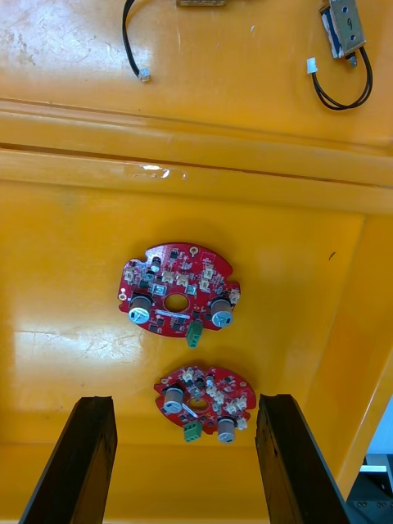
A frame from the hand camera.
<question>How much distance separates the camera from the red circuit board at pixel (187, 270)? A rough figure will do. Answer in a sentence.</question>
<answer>The red circuit board at pixel (187, 270) is at a depth of 0.24 meters.</answer>
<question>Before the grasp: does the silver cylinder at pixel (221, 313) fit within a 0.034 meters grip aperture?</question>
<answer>yes</answer>
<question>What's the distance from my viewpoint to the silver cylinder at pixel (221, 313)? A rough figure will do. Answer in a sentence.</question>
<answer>The distance between the lens and the silver cylinder at pixel (221, 313) is 0.24 meters.</answer>
